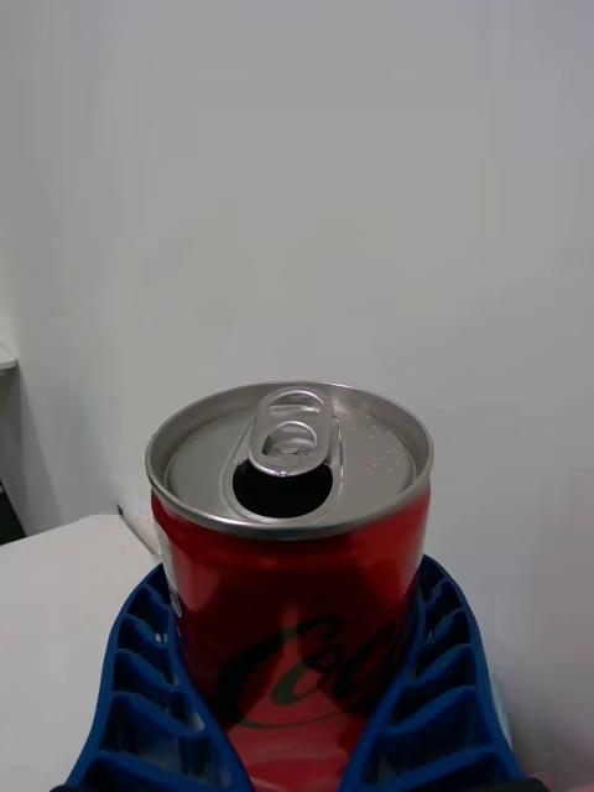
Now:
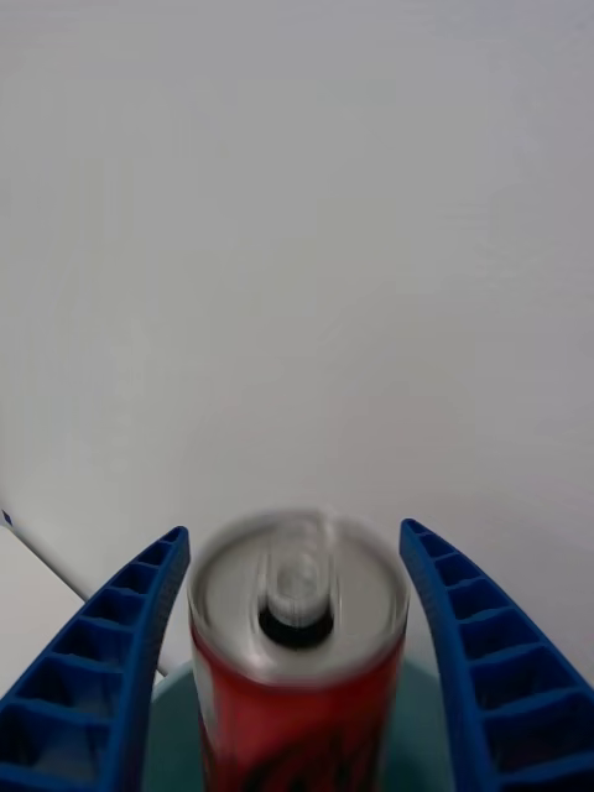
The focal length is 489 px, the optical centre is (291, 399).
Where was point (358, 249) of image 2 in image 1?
[401, 314]
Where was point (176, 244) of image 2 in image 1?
[279, 301]
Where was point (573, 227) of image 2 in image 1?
[532, 310]
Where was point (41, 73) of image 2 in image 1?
[196, 178]
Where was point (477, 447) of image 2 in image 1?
[475, 456]
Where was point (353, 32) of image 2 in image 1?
[402, 179]
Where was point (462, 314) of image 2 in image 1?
[466, 362]
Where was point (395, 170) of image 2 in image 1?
[426, 265]
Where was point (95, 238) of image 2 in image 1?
[221, 292]
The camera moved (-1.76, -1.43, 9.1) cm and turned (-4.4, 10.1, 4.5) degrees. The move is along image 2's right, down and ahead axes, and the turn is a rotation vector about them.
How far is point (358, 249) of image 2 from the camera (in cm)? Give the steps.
Same point in image 1: (401, 314)
Lens distortion: small
Corrected for the turn = (401, 314) rotated by (4.4, -10.1, -4.5) degrees = (306, 272)
Shift in x = 306 - 358 = -52 px
Pixels from centre = 306 - 291 = 15 px
Depth = (focal length * move right - pixels from centre * move ahead) / shift = (489 * (-1.76) - 15 * 9.1) / (-52) = (-860.64 - 136.5) / (-52) = -997.14 / (-52) = 19.2 cm
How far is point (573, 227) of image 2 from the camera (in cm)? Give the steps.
Same point in image 1: (532, 310)
Lens distortion: small
Corrected for the turn = (532, 310) rotated by (4.4, -10.1, -4.5) degrees = (427, 263)
Shift in x = 427 - 573 = -146 px
Pixels from centre = 427 - 291 = 136 px
Depth = (focal length * move right - pixels from centre * move ahead) / shift = (489 * (-1.76) - 136 * 9.1) / (-146) = (-860.64 - 1237.6) / (-146) = -2098.24 / (-146) = 14.4 cm
